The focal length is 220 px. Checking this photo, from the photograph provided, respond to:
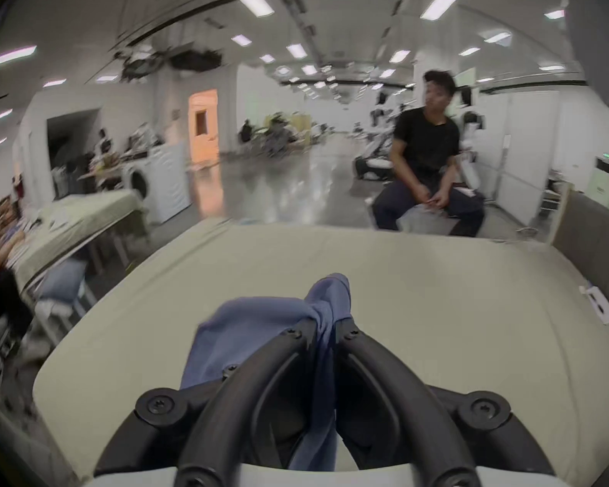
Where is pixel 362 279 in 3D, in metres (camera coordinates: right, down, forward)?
(0.176, 0.112, 0.652)

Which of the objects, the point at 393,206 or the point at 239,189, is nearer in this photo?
the point at 393,206

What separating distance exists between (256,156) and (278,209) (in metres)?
4.178

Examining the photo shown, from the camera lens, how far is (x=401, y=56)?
14.676 ft

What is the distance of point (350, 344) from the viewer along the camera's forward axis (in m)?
0.079

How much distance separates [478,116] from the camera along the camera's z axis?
149.3cm

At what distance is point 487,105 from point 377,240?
12.430 ft

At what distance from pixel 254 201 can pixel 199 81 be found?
18.523 feet

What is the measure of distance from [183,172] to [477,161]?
4640 millimetres

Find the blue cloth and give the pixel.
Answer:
(327, 312)

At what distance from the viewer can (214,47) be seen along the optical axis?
14.255ft

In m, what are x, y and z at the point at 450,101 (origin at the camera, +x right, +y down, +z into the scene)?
(0.811, -0.795, 0.863)

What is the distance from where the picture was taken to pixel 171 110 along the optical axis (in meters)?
5.234

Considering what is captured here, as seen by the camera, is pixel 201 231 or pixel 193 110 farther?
pixel 193 110

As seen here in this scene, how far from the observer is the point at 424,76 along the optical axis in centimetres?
86.1

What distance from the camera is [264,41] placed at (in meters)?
4.553

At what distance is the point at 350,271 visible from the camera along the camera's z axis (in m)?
0.690

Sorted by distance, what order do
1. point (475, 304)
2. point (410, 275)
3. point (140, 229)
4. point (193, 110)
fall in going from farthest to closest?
point (193, 110)
point (140, 229)
point (410, 275)
point (475, 304)
